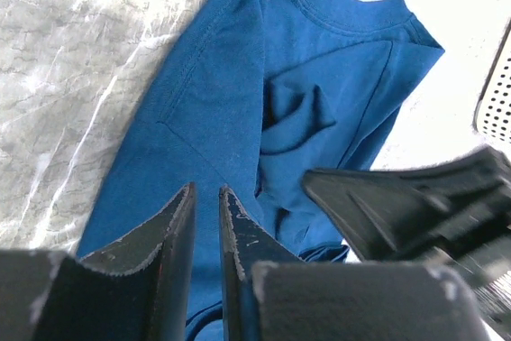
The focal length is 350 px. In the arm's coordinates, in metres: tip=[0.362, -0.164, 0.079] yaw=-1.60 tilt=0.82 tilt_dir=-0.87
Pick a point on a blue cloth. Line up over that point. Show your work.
Blue cloth: at (287, 79)
Going straight down, the gripper lands at: (141, 152)
Offset right in the image ≈ 0.112 m
Offset up in the image ≈ 0.028 m
Image right, in the arm's axes = (cos(yaw), sin(yaw)) = (cos(-1.60), sin(-1.60)) = (-0.029, -1.000)
Image up, in the arm's axes = (-sin(yaw), cos(yaw)) = (1.000, -0.029)
Move = offset right × image right + offset up × image up = 0.112 × (-0.029, -1.000) + 0.028 × (1.000, -0.029) = (0.025, -0.113) m
Goal = tip + move = (0.362, -0.164) + (0.025, -0.113) = (0.387, -0.277) m
Distance to move = √(0.025² + (-0.113)²) = 0.116 m
Lined up before moving (within 0.02 m)? 0.116 ≥ 0.02, so no
